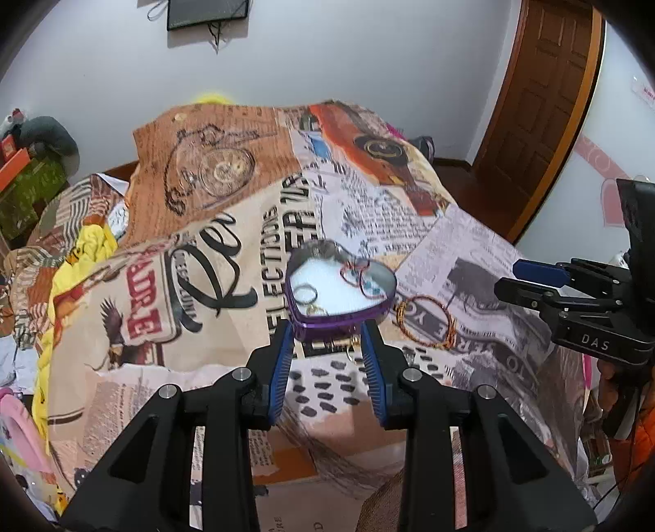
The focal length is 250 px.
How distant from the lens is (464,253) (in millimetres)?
304

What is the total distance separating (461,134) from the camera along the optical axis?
5.649 feet

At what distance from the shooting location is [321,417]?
0.146m

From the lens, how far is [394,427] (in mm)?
67

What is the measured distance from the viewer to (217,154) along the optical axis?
491 millimetres

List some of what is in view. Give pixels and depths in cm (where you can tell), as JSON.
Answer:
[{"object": "copper wire bangle", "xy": [425, 321]}, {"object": "bedspread", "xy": [204, 286], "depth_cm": 24.7}, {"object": "red beaded bracelet", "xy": [360, 278]}, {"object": "silver ring", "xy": [306, 293]}, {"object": "wooden door", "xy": [544, 102]}, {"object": "purple heart-shaped tin", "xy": [339, 323], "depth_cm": 18.8}]

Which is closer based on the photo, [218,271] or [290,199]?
[218,271]

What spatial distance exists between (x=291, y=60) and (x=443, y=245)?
131.7 cm

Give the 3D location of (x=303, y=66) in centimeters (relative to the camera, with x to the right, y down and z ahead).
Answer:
(-13.8, -107.7, 105.5)

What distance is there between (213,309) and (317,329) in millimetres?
119

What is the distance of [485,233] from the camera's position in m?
0.339

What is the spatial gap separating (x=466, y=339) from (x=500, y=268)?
0.148 meters

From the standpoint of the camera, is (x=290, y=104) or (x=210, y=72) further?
(x=290, y=104)

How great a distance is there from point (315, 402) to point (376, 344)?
0.090 m

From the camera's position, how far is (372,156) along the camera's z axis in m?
0.633

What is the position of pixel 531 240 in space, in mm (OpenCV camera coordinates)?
(1058, -124, 989)

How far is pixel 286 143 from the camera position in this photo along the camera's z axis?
518 mm
